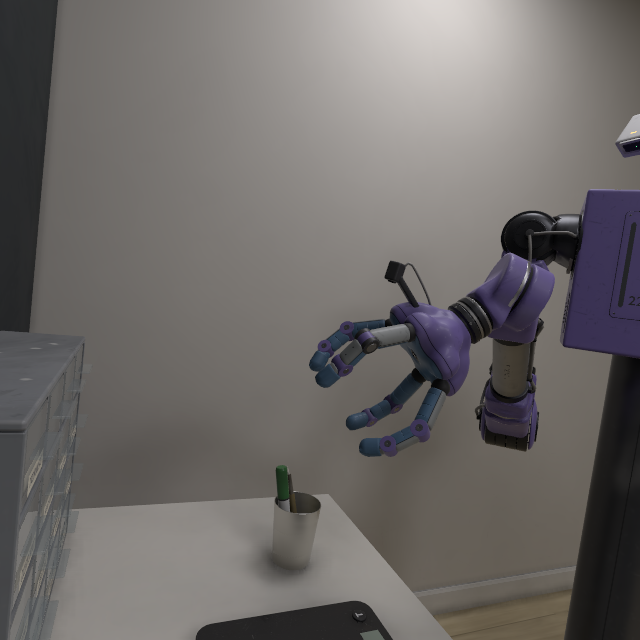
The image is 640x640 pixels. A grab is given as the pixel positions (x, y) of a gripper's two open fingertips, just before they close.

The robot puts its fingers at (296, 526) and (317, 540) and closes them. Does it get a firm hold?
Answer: Yes

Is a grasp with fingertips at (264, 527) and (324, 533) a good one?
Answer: Yes

